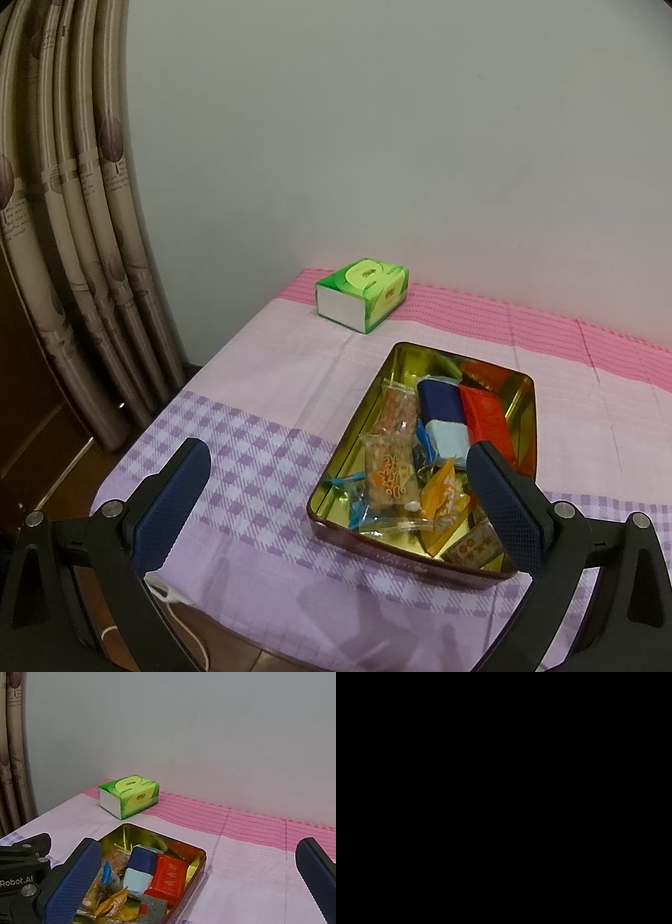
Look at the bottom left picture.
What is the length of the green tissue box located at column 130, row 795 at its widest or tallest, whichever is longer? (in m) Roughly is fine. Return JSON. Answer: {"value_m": 0.16}
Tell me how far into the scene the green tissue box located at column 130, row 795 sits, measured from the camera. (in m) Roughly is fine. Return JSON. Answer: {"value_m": 0.53}
